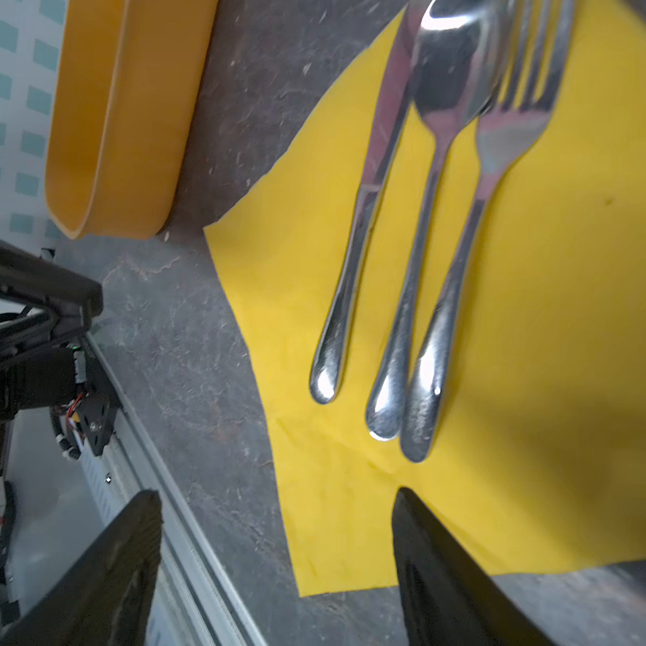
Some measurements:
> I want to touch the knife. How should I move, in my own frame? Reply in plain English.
You'd move 0.055 m to the right, 0.094 m up and 0.121 m forward.
